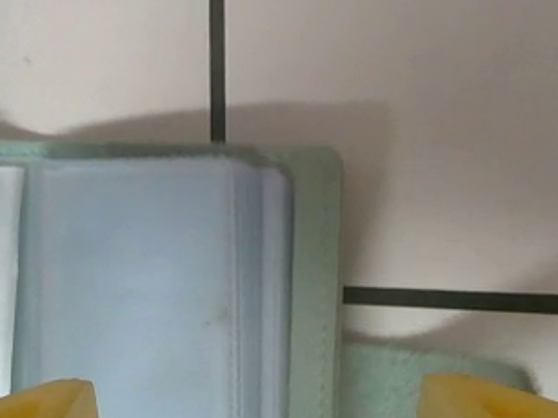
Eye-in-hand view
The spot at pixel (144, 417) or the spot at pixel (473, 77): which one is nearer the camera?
The spot at pixel (473, 77).
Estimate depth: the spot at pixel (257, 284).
Approx. 16.4 cm.
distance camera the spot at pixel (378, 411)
Approx. 15.7 cm.
